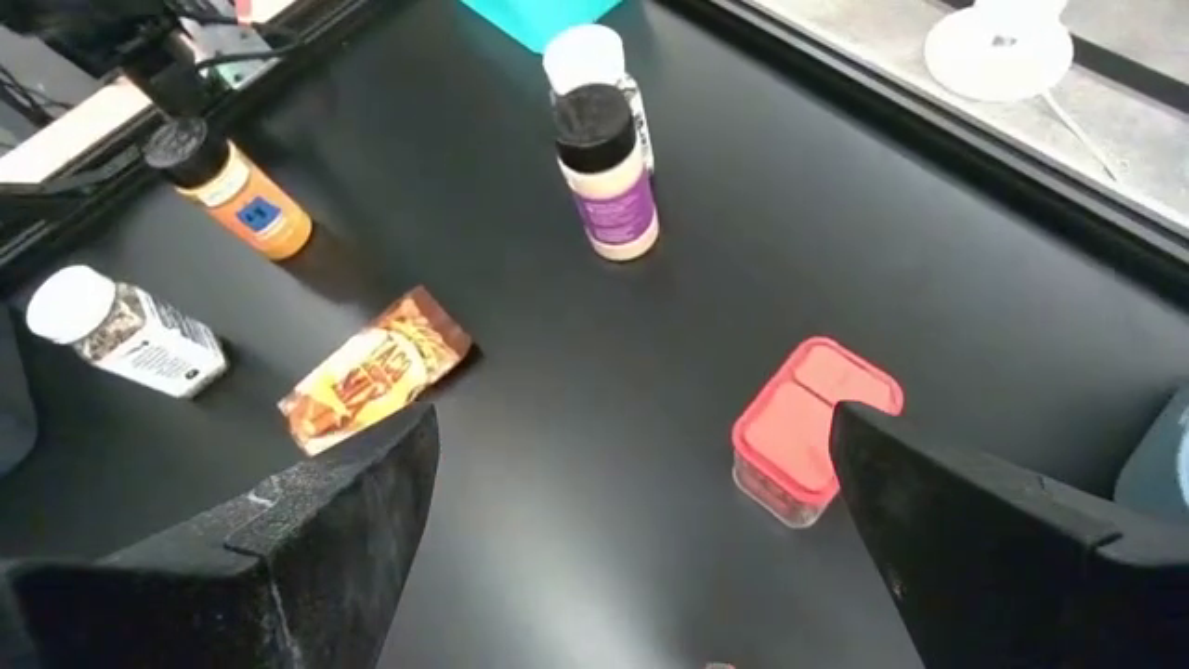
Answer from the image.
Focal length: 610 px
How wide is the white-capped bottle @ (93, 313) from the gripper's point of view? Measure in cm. 5.1 centimetres.
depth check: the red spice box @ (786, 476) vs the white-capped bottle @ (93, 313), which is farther The white-capped bottle.
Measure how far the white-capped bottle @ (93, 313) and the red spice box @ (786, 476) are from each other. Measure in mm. 391 millimetres.
